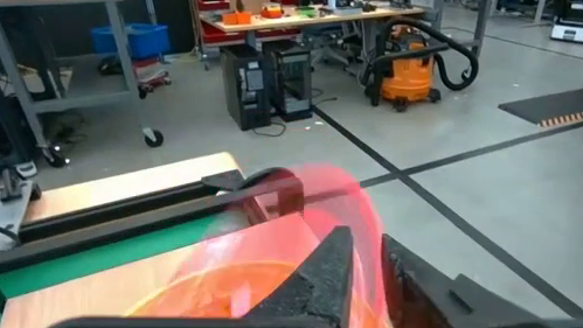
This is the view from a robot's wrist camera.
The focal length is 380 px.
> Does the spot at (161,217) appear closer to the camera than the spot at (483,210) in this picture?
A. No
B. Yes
B
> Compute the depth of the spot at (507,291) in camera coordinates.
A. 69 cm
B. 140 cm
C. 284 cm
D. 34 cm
B
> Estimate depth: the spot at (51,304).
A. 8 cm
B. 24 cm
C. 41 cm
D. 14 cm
B
